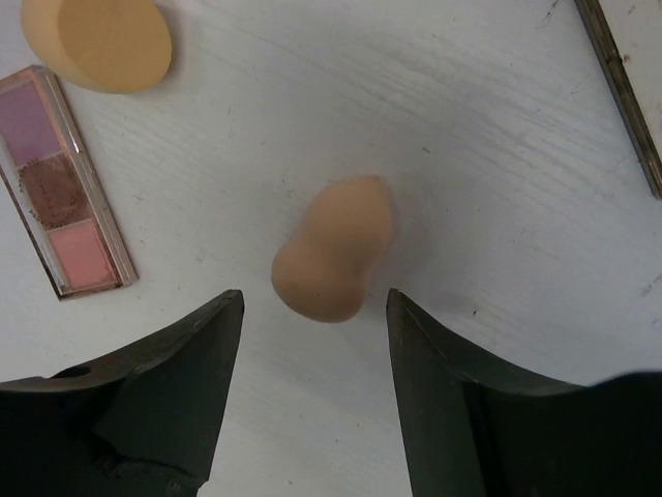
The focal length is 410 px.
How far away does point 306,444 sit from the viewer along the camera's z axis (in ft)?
0.688

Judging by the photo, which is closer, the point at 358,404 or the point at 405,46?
the point at 405,46

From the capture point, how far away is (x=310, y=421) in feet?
0.671

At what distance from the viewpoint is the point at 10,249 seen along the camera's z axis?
220mm

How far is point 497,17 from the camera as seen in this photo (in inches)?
5.27

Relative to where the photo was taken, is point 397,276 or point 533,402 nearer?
point 533,402

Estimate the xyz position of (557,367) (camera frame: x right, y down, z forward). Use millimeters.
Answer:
(93, 46, 165)

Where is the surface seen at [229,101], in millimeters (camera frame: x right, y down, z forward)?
(-42, -62, 165)

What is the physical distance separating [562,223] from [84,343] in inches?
9.71

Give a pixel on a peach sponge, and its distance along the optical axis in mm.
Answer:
(333, 252), 143 mm

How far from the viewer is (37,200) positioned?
0.199m

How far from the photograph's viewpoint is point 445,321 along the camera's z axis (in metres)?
0.171

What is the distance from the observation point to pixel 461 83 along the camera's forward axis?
0.467ft

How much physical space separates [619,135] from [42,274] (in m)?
0.274

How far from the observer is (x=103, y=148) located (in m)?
0.186

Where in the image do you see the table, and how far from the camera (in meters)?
(497, 155), 0.147 meters

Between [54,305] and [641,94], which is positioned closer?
[641,94]

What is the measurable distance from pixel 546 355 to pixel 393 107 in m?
0.117

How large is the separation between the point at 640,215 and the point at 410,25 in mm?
105
